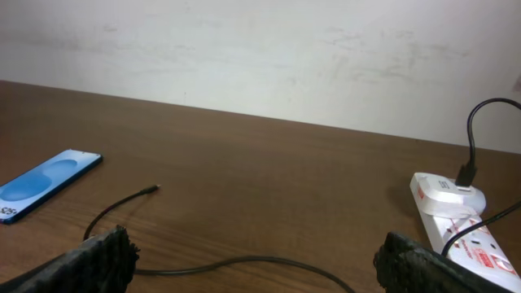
The phone near column 31, row 188 lies ahead of the gripper tips, along the gripper axis, by 22.9 centimetres.
Lining my fingers up with the phone near column 31, row 188 takes a sideways move of 31.4 centimetres to the left.
